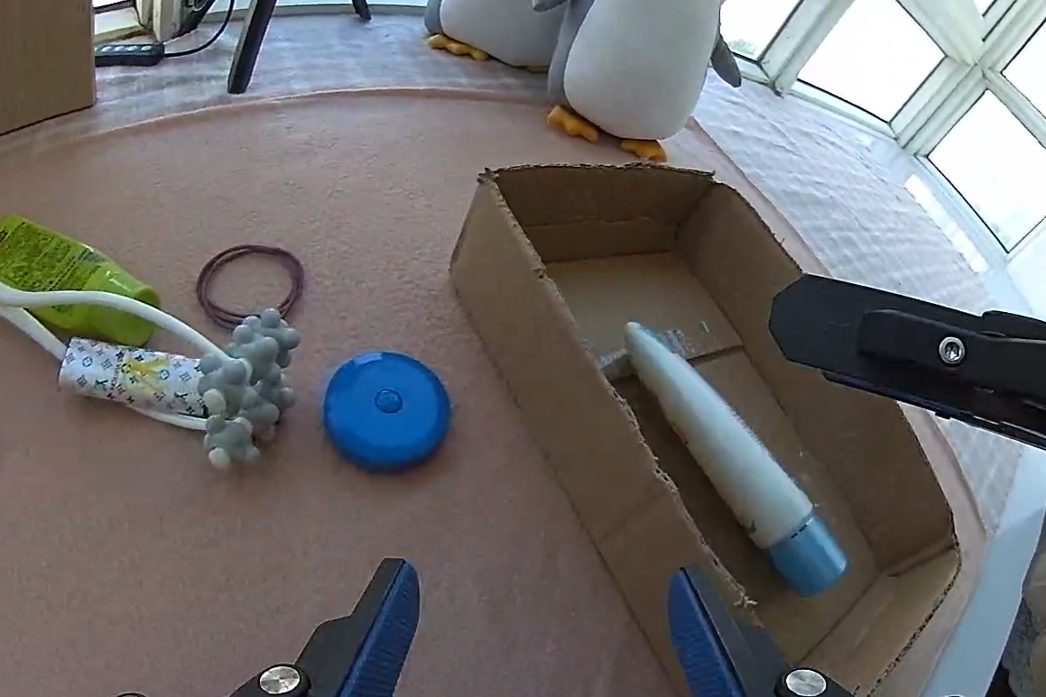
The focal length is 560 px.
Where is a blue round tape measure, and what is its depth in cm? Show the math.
Position in the image: (384, 412)
Opposite edges: (322, 411), (450, 411)
Apparent span = 450 - 322 = 128 px
Real span ≈ 4.9 cm
Distance from the camera = focal length · real span / apparent span = 560 · 4.9 / 128 = 21.4 cm
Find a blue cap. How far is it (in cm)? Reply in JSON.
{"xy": [809, 555], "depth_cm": 20.2}
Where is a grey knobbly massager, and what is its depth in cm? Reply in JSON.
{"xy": [246, 389], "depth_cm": 15.5}
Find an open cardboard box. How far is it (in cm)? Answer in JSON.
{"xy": [503, 313], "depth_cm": 22.5}
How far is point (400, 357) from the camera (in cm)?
21.7
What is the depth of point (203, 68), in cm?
29.3
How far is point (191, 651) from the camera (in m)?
0.14
